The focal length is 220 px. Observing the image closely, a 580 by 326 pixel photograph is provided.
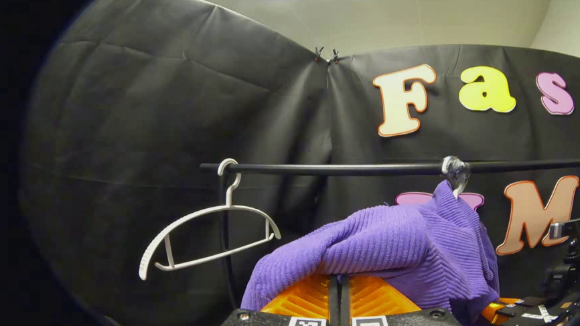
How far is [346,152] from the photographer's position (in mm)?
817

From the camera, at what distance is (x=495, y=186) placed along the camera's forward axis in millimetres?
425

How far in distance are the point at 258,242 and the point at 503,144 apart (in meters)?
0.780

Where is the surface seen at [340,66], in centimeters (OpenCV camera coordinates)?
(22.8, -54.7, 94.4)

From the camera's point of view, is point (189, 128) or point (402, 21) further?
point (402, 21)

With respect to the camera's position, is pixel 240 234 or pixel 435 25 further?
pixel 435 25

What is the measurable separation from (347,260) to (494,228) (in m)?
0.684

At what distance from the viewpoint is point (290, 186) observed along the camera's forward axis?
743mm

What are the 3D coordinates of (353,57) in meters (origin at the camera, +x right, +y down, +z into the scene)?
(0.286, -0.604, 0.914)

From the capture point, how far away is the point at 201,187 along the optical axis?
54.7 centimetres

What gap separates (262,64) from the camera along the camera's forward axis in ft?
2.315

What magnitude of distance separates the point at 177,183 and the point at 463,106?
0.921 m

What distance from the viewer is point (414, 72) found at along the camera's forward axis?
65.6 cm

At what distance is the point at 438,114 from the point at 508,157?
1.000 ft

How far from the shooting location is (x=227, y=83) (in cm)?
60.8

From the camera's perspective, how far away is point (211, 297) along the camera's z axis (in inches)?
19.88

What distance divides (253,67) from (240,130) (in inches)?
10.44

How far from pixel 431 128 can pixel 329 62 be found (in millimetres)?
664

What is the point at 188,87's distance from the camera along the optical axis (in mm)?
521

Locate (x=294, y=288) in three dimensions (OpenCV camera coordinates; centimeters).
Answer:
(-0.2, 7.8, 10.0)

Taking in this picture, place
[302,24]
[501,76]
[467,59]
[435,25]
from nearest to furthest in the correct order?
1. [501,76]
2. [467,59]
3. [435,25]
4. [302,24]

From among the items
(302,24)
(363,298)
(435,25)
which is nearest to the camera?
(363,298)

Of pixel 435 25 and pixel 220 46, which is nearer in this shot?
pixel 220 46
